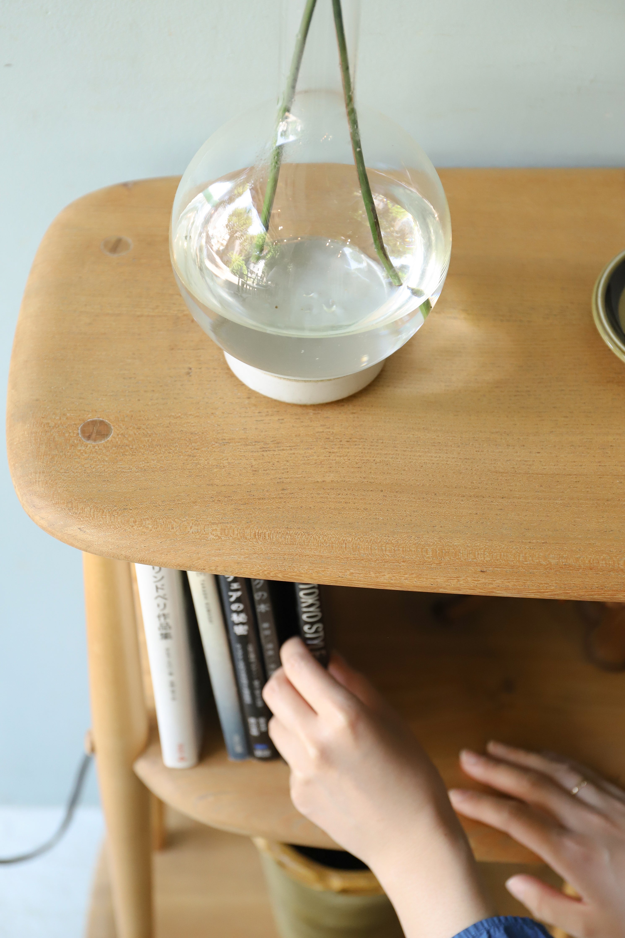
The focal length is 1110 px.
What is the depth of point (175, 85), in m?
0.82
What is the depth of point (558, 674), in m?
0.96
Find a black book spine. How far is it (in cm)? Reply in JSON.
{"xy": [247, 662], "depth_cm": 86.0}
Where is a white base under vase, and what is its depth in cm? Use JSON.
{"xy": [303, 386], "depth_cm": 71.1}
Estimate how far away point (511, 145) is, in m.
0.87
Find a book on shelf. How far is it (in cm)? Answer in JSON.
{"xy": [170, 663], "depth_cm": 84.3}
